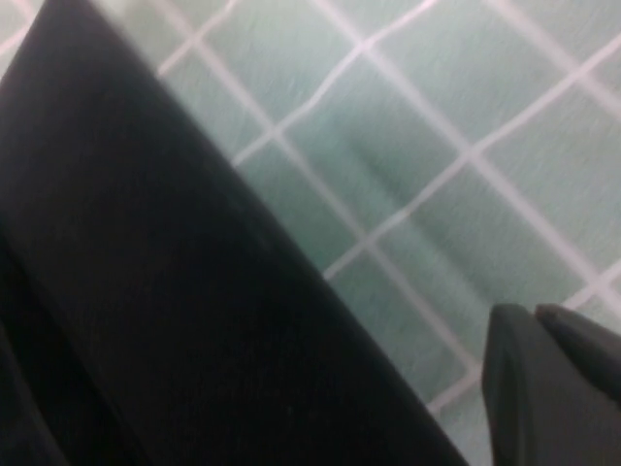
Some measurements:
Which has the larger distance to the camera, the spot at pixel (162, 49) or the spot at pixel (585, 238)? Answer: The spot at pixel (162, 49).
Need depth of the spot at pixel (554, 223) from the camera. Answer: Approx. 182 mm.
What distance separates the spot at pixel (520, 97) from the camera? Answer: Approx. 196 mm.
